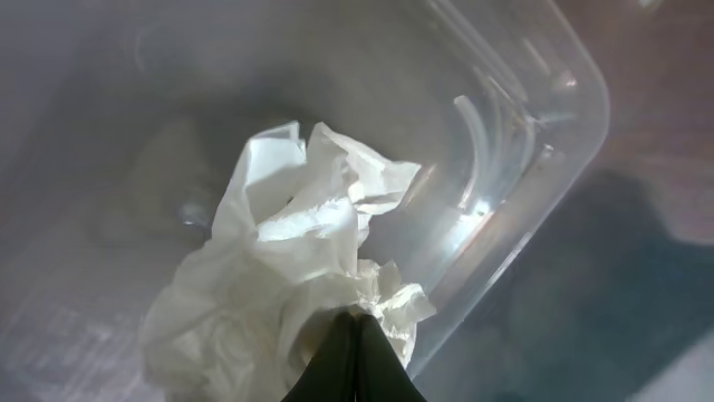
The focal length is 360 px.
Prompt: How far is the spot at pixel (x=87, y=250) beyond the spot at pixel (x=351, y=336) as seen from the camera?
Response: 39 mm

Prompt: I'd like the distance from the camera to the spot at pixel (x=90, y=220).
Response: 116 mm

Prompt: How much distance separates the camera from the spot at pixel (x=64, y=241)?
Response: 116 mm

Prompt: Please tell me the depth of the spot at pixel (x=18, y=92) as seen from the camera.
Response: 100 mm

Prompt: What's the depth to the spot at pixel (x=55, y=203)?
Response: 112 mm

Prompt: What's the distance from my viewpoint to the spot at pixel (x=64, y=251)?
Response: 116 mm

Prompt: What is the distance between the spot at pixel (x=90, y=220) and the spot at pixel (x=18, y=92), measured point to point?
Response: 41 mm

